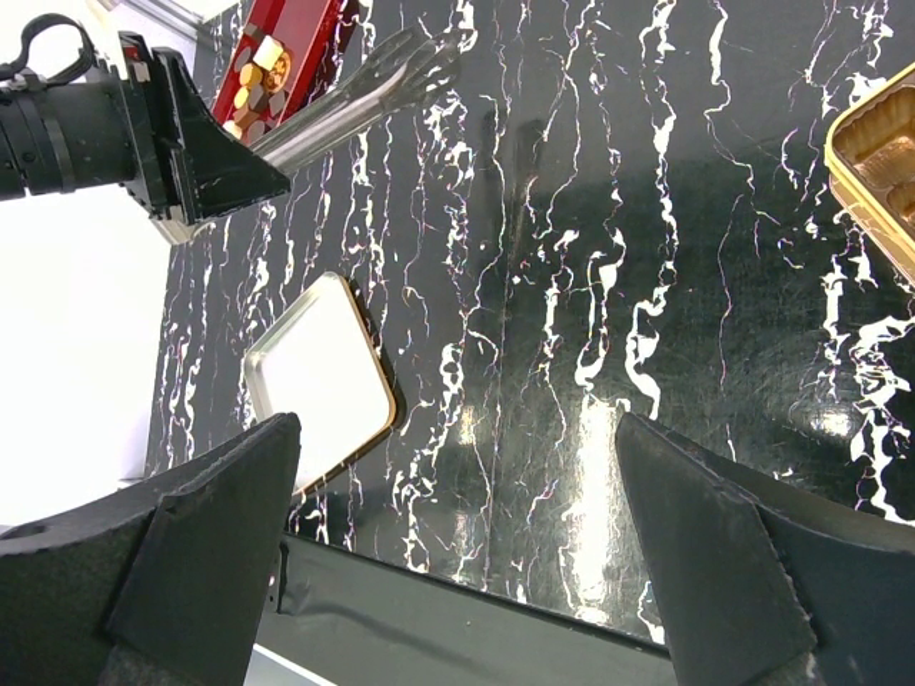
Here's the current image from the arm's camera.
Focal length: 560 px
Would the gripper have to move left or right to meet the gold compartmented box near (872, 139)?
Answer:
right
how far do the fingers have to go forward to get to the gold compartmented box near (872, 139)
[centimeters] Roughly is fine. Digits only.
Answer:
21
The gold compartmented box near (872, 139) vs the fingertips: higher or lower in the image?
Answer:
higher
